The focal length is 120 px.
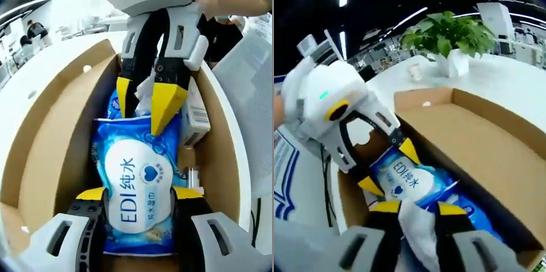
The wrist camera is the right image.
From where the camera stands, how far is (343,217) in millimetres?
212

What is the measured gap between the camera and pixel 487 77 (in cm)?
36.4

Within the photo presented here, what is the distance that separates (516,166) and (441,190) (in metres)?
0.10

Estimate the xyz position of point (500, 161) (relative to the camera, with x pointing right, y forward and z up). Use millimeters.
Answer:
(102, 104, -27)

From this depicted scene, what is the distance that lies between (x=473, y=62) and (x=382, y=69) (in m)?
5.05

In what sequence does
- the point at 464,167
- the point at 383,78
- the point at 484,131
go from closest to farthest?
the point at 464,167, the point at 484,131, the point at 383,78

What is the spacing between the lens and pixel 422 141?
159 millimetres

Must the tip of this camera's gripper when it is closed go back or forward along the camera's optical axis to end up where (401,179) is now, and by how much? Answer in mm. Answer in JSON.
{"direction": "forward", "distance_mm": 45}

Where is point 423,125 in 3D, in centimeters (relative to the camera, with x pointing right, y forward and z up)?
(2.0, 17.3, 1.6)

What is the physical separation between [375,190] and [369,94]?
0.14 m

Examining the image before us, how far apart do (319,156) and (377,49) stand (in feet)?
18.61

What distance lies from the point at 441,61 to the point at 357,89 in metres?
0.46

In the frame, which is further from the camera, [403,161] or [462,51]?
[462,51]

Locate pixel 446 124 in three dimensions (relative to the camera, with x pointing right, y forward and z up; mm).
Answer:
(55, 178, 18)

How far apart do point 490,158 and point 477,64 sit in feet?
2.05

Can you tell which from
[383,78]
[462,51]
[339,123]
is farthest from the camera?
[383,78]

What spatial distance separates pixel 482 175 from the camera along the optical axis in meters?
0.09

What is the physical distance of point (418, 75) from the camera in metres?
0.54

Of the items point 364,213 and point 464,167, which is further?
point 364,213

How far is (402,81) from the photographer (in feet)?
2.16

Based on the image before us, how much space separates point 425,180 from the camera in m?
0.15

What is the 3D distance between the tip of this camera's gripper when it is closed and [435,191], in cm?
1.0

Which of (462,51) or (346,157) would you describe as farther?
(462,51)

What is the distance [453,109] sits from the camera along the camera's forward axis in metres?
0.24

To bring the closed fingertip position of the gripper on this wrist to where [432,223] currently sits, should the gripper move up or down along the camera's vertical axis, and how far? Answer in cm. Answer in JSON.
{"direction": "down", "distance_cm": 2.0}

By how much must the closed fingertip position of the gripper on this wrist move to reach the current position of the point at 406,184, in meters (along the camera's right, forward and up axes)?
(-0.027, 0.034, -0.002)

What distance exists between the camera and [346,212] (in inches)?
4.88
